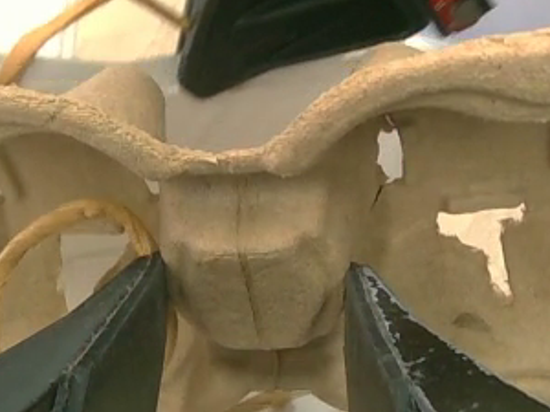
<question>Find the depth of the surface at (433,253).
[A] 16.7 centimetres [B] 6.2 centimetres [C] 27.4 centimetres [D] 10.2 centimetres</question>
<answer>[A] 16.7 centimetres</answer>
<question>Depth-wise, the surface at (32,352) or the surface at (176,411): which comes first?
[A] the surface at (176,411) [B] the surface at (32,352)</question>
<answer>[B] the surface at (32,352)</answer>
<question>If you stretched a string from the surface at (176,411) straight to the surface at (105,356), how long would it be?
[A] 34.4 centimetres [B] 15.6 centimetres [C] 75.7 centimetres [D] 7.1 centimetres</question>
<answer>[D] 7.1 centimetres</answer>
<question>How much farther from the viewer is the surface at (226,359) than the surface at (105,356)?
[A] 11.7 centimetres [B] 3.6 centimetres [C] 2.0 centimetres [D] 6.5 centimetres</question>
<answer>[D] 6.5 centimetres</answer>
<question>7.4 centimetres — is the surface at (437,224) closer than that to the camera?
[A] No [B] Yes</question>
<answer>[A] No</answer>
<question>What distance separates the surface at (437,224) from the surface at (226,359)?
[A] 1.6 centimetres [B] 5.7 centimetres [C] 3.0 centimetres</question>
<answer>[B] 5.7 centimetres</answer>
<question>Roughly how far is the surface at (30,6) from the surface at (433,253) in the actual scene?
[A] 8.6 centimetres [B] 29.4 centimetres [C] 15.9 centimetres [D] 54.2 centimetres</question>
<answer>[B] 29.4 centimetres</answer>
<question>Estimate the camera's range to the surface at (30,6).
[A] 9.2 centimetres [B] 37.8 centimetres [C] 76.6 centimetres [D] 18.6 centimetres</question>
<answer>[B] 37.8 centimetres</answer>
